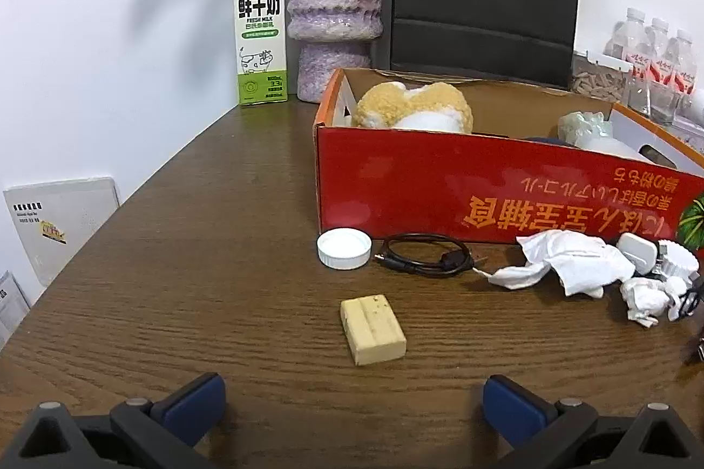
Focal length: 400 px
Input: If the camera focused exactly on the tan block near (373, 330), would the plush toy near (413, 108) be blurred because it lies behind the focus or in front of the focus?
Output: behind the focus
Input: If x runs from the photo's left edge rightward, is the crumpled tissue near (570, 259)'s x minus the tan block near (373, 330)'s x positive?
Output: yes
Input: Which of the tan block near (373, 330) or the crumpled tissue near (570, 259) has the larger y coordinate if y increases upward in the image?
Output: the crumpled tissue
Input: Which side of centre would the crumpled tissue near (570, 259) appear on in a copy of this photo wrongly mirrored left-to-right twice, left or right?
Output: right
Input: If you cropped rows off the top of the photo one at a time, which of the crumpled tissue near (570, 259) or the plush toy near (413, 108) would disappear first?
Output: the plush toy
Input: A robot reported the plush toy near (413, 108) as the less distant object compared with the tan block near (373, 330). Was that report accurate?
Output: no
